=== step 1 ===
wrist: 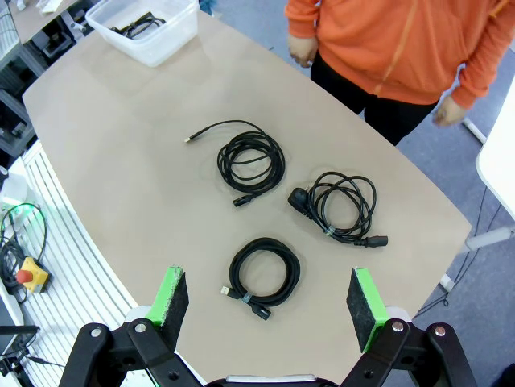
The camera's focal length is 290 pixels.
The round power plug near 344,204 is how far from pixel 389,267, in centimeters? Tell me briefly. Between pixel 389,267 and the round power plug near 344,204, the distance is 15.0cm.
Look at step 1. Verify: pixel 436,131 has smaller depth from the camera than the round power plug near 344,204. No
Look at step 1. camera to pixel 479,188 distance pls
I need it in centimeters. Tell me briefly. Looking through the camera, pixel 479,188 is about 144.1cm away.
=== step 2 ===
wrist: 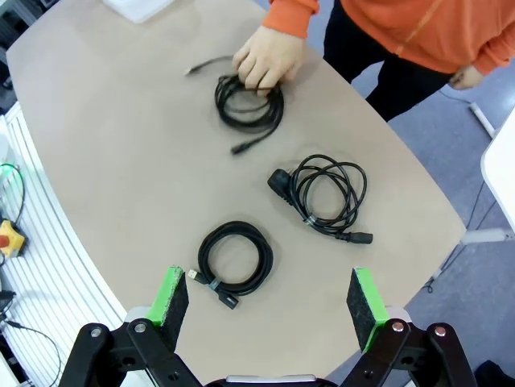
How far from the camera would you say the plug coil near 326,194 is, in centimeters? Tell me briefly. From the viewpoint of this photo, the plug coil near 326,194 is 49.8cm away.
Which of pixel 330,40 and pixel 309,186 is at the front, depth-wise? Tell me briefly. Of pixel 330,40 and pixel 309,186, the lower depth value goes to pixel 309,186.
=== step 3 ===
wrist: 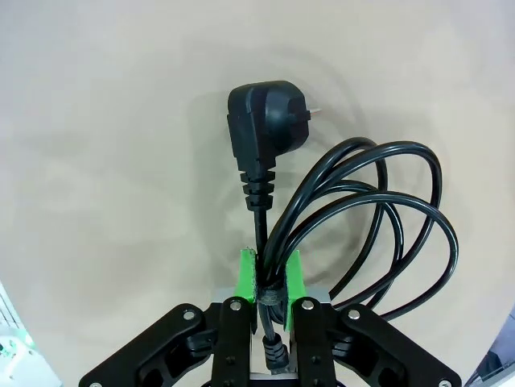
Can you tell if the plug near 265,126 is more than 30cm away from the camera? No
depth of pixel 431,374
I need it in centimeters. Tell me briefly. In camera coordinates, pixel 431,374 has a depth of 6.7cm.
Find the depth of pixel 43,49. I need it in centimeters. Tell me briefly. Pixel 43,49 appears at a camera distance of 13.3cm.
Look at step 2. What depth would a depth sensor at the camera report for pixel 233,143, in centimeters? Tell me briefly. The distance between the lens and pixel 233,143 is 51.2cm.
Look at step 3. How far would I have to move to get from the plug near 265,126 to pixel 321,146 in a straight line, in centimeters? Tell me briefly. A string stretched from the plug near 265,126 to pixel 321,146 would measure 6.2cm.
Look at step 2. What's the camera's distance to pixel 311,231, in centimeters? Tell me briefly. In camera coordinates, pixel 311,231 has a depth of 48.9cm.
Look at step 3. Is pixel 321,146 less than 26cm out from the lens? Yes
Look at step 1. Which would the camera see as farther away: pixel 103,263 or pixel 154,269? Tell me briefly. Between pixel 103,263 and pixel 154,269, the one lying at greater depth is pixel 103,263.
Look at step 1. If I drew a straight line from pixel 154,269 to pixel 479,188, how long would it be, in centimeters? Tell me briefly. The straight-line distance between pixel 154,269 and pixel 479,188 is 182.2cm.
